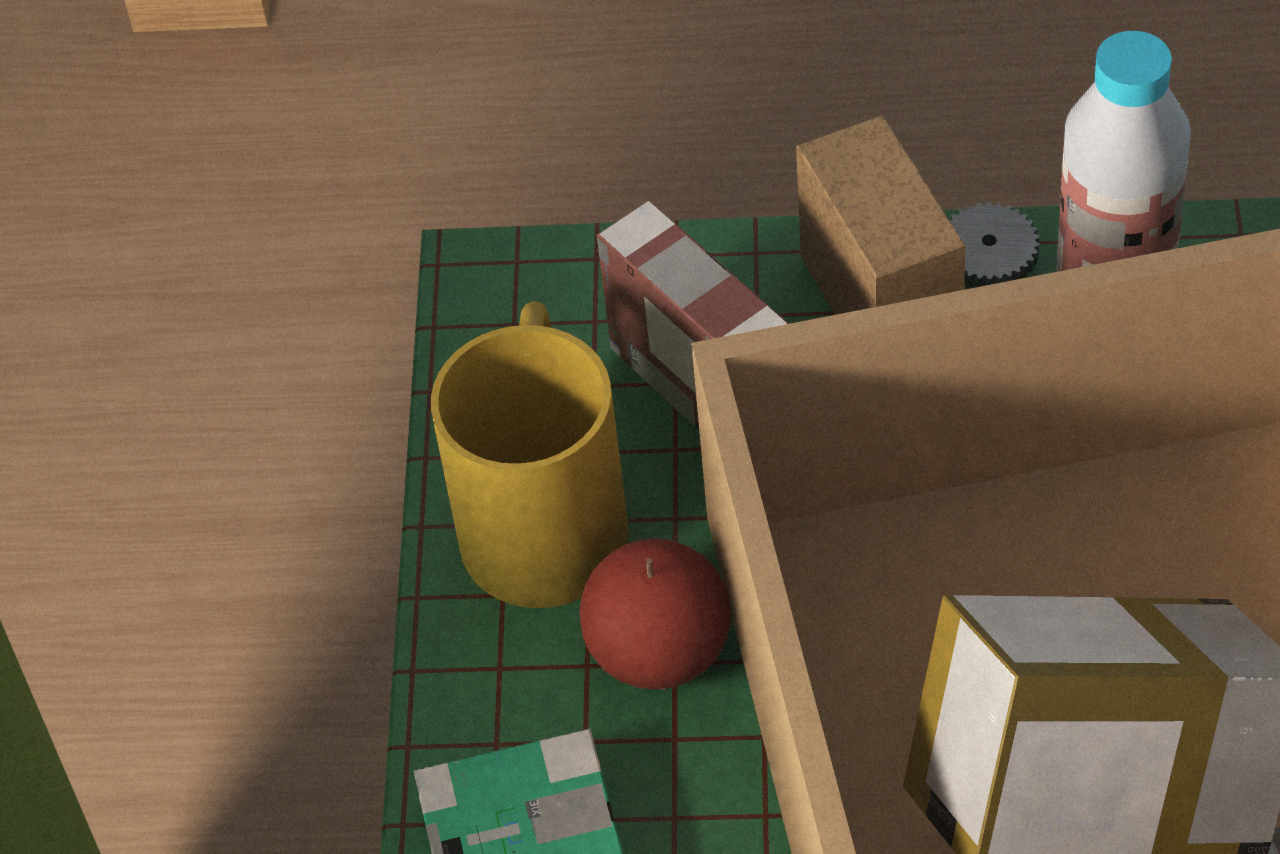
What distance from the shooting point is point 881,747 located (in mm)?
1234

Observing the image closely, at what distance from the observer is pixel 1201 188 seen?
236.4 cm

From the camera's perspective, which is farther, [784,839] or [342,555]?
[342,555]

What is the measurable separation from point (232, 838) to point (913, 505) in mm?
907

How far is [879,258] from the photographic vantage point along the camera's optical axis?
1288 millimetres

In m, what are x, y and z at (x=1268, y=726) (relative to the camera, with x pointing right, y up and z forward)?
(0.223, -0.106, 1.104)

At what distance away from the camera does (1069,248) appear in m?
1.331

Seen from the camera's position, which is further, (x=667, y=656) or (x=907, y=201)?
(x=907, y=201)

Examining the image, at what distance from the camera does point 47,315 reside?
2.368m

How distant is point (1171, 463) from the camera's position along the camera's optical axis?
1.306 m

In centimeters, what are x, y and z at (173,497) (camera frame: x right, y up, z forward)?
(-33.9, -5.1, 225.7)

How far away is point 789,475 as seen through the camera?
50.27 inches

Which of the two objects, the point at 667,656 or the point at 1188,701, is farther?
the point at 667,656

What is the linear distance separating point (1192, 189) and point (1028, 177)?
12.4cm

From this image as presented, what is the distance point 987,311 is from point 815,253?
6.37 inches

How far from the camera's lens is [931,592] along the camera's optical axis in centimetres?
127.5

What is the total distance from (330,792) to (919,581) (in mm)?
902
